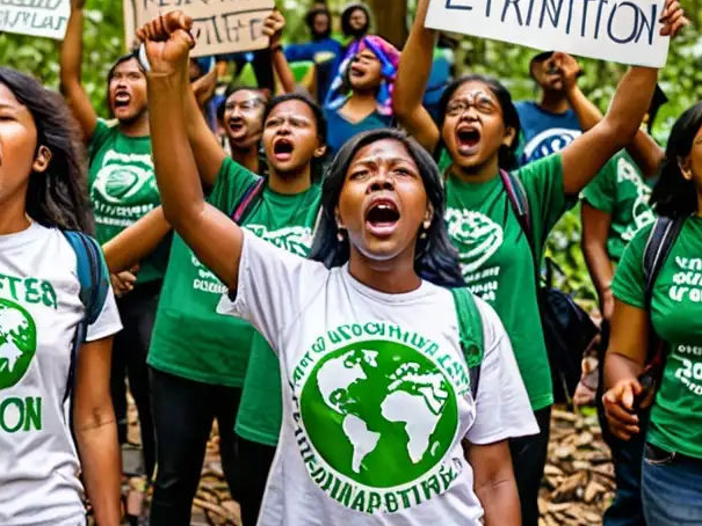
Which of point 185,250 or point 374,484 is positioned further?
point 185,250

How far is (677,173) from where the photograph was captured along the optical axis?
3118mm

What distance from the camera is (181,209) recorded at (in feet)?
7.78

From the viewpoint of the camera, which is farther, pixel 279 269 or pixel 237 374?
pixel 237 374

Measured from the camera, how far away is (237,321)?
11.8 ft

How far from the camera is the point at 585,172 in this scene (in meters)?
3.27

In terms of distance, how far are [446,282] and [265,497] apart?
689 millimetres

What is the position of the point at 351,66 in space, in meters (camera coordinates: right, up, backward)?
(0.00, 1.04, -5.31)

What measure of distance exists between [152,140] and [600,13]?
1911 millimetres

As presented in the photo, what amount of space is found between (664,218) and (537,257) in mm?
449

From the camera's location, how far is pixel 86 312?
239 centimetres

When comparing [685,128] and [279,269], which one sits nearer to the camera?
[279,269]

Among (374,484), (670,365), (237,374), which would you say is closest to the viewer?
(374,484)

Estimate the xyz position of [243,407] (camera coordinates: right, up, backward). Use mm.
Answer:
(-337, -449, -3197)

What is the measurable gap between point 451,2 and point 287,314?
163 centimetres

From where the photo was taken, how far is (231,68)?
10521 mm

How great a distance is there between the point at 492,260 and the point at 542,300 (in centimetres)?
53

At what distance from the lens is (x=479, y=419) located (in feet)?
8.00

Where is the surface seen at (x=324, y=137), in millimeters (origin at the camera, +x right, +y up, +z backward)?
(-99, 465, -3714)

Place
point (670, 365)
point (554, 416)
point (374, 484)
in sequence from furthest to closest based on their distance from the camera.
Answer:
point (554, 416) → point (670, 365) → point (374, 484)

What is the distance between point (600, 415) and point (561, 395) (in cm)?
64

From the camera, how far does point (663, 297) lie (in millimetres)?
2958

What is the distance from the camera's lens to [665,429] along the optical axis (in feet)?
9.68
